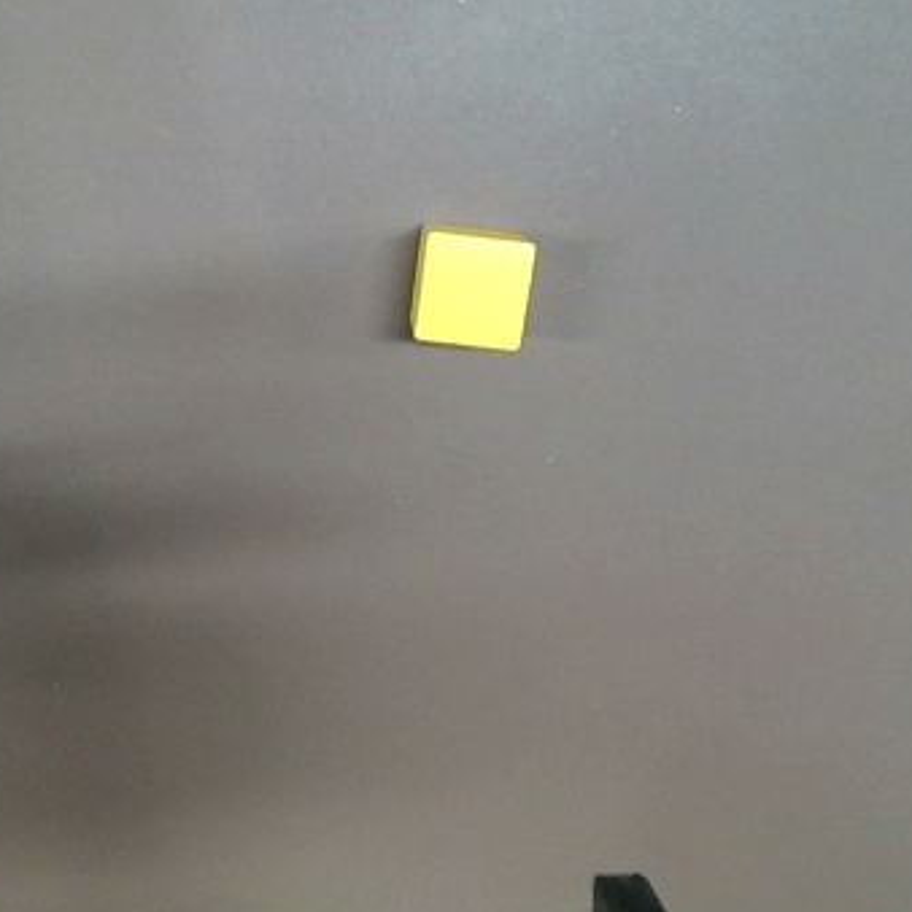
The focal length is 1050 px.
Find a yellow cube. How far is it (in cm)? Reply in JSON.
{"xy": [470, 273], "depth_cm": 47.1}
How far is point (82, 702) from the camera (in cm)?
60.2
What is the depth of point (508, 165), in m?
0.496
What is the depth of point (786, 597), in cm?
57.2
